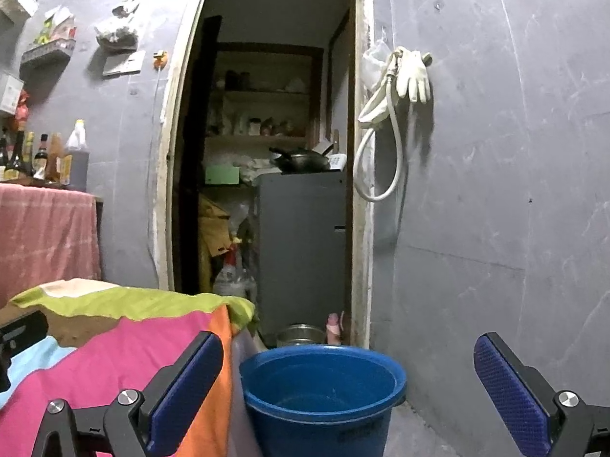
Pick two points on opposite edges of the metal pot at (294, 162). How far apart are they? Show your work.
Real size ≈ 30.6 cm
Edges: (272, 161), (327, 158)
Size in pixels = √((327 - 272)² + (161 - 158)²) = 55 px
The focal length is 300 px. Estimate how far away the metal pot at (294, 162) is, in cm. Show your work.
Depth = focal length × real size / size in pixels = 300 × 30.6 / 55 = 166.9 cm
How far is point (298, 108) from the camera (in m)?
2.191
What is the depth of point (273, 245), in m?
1.335
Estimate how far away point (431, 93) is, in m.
0.825
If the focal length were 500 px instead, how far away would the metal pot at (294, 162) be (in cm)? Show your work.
Depth = focal length × real size / size in pixels = 500 × 30.6 / 55 = 278.2 cm
